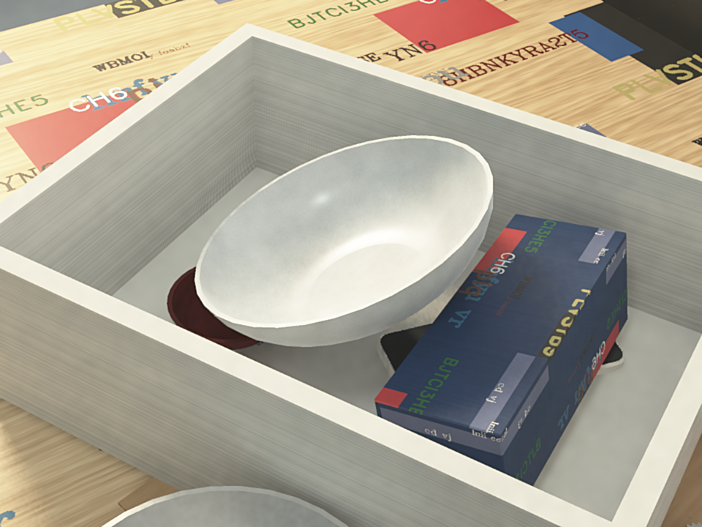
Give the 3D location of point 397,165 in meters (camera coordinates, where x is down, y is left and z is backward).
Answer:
(-0.067, -0.031, -0.746)

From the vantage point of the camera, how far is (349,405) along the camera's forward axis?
0.53 m

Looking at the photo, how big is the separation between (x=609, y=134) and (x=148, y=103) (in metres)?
0.41

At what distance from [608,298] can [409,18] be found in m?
0.48

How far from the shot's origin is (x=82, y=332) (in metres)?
0.59

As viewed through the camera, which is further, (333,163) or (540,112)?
(540,112)

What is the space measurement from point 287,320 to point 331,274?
0.165 ft

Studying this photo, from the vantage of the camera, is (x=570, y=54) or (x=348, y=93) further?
(x=570, y=54)

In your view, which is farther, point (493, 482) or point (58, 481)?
point (58, 481)

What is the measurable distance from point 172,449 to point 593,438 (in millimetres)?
254

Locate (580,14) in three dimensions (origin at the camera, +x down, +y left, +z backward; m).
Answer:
(-0.248, -0.229, -1.097)

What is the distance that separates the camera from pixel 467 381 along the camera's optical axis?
601mm

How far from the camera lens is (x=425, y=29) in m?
1.06

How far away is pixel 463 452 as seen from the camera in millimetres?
587

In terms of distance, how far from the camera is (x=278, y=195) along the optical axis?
2.478 ft

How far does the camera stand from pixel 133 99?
0.96 meters

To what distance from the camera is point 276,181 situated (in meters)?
0.75
